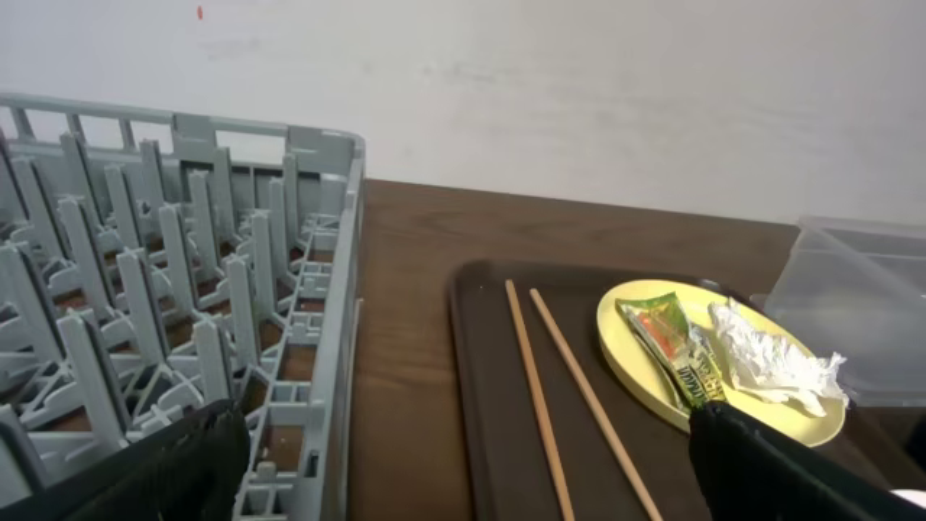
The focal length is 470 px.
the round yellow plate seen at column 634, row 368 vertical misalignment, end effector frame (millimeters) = down by 159
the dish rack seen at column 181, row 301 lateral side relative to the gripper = left
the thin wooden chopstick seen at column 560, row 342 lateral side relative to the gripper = right
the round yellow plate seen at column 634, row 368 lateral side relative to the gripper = right
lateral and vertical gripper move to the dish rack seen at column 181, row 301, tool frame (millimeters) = left by 193, down by 91
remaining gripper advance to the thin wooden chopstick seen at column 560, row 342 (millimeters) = 235
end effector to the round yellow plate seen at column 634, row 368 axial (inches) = 9
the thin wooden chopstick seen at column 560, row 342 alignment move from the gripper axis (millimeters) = right by 74, down by 148
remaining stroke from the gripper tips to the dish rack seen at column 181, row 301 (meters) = 0.20
